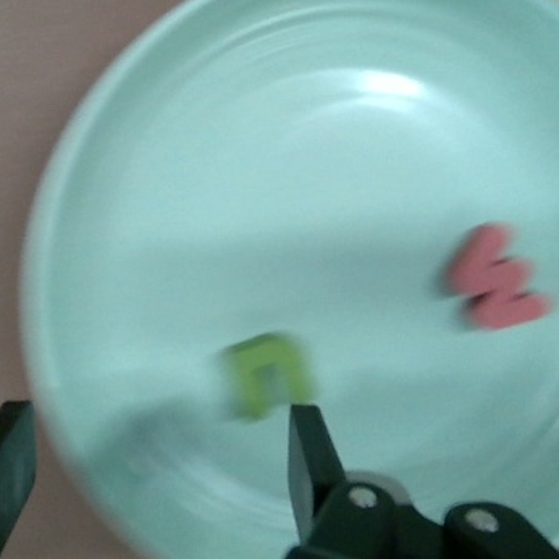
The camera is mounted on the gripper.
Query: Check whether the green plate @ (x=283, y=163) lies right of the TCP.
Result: Yes.
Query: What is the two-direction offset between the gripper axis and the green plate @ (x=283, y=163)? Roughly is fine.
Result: Right by 0.04 m and up by 0.07 m.
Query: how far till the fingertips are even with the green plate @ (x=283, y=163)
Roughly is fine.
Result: Approximately 0.04 m.
